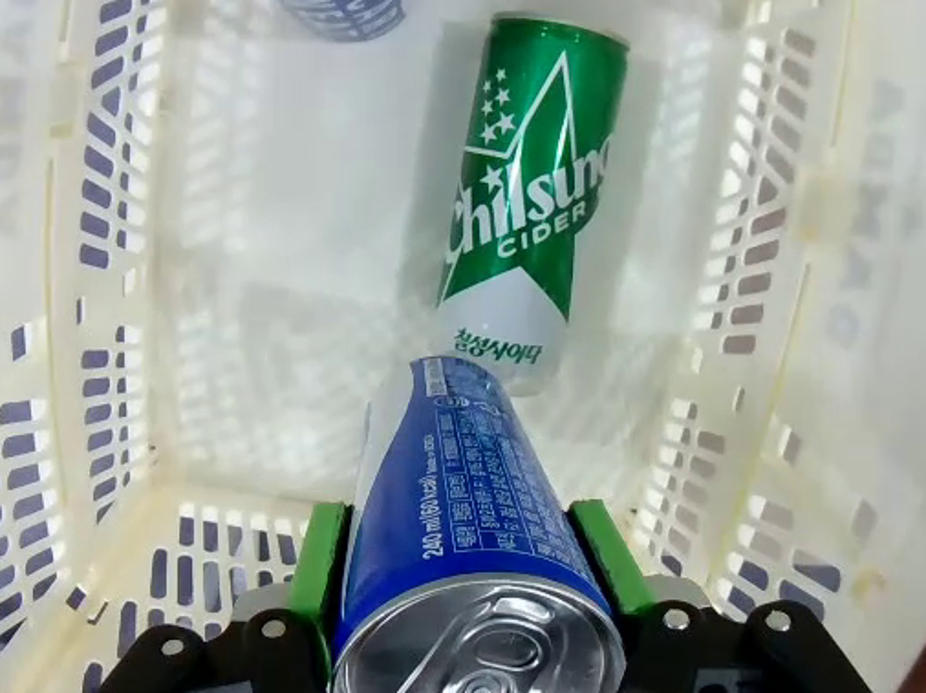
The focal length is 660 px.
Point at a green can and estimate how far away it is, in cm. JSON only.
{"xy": [549, 86], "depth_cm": 20.4}
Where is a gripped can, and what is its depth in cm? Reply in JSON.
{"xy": [480, 653], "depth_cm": 10.2}
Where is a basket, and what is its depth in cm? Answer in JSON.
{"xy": [163, 251], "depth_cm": 26.7}
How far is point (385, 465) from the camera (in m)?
0.15
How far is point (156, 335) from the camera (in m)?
0.28
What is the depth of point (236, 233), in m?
0.27
